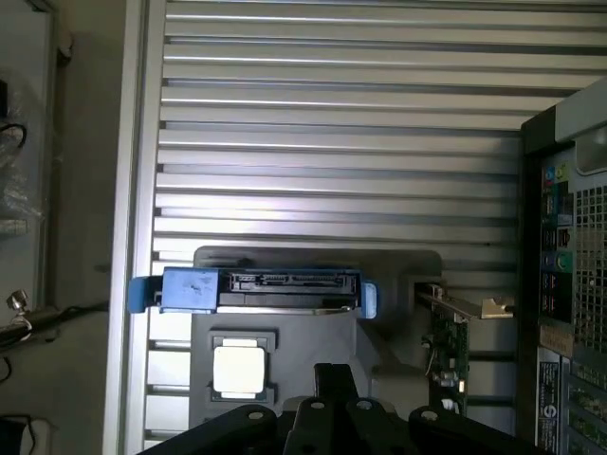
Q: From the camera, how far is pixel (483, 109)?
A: 0.336 m
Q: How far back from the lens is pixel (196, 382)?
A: 0.321 m
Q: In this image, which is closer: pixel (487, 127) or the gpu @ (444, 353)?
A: the gpu @ (444, 353)
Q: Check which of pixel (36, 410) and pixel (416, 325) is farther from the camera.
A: pixel (36, 410)
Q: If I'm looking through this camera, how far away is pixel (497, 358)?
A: 0.329 m
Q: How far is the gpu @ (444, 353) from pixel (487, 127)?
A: 0.206 m
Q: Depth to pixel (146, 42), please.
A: 0.343 m
